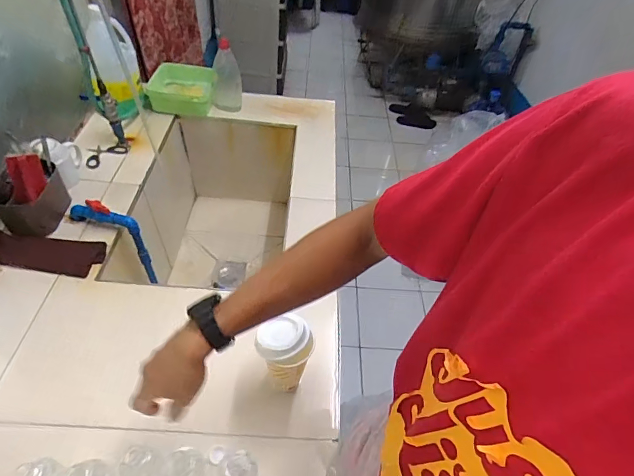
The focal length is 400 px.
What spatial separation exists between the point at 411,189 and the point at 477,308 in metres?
0.141

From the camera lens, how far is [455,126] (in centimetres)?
202.7

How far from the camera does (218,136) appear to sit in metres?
1.384

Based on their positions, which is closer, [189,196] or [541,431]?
[541,431]

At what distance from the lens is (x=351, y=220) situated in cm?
46.7

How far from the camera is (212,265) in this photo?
4.576 ft

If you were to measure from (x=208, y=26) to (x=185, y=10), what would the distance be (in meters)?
0.494

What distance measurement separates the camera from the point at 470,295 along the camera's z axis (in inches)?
12.14

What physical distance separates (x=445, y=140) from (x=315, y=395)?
5.881ft

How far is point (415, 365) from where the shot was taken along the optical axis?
406mm

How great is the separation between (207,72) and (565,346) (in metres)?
1.418

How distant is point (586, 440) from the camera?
0.206 meters

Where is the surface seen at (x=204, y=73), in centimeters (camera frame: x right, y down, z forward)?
(-39.1, -57.4, 138.7)

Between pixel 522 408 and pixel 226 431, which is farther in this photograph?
pixel 226 431

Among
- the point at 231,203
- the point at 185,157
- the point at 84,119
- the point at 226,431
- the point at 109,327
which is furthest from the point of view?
the point at 231,203

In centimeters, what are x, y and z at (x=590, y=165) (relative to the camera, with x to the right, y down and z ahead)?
(16.0, -4.3, 23.3)

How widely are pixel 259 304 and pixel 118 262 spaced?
2.662 feet

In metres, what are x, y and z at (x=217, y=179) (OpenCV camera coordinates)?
(-0.381, -0.224, 1.519)

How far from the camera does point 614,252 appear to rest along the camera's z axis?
21.4 cm

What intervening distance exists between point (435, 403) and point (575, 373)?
14.3cm

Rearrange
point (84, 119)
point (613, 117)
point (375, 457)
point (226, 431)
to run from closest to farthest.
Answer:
1. point (613, 117)
2. point (375, 457)
3. point (226, 431)
4. point (84, 119)

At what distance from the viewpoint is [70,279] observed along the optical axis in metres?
0.863

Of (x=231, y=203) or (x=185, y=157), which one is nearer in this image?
(x=185, y=157)
